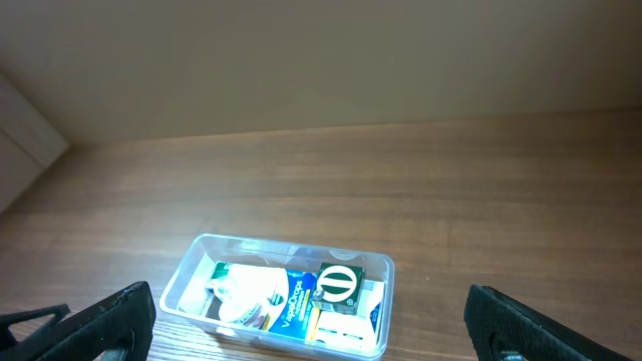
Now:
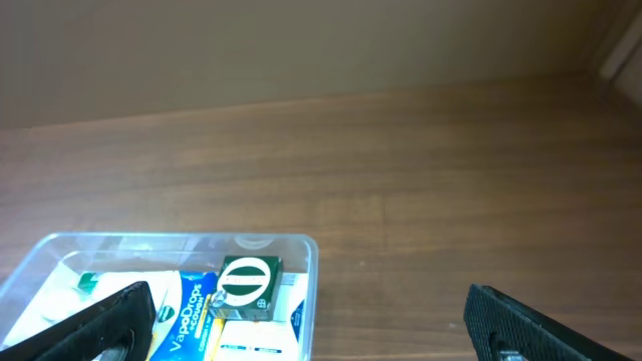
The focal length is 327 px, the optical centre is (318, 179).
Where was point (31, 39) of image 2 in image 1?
[174, 76]
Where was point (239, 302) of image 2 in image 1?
[333, 299]
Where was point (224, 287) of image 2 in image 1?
[322, 286]
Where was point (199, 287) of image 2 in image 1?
[300, 283]
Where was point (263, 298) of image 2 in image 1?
[351, 298]
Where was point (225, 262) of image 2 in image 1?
[321, 267]
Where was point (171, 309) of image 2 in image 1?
[281, 297]
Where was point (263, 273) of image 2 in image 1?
[351, 279]
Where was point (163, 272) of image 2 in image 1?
[273, 268]
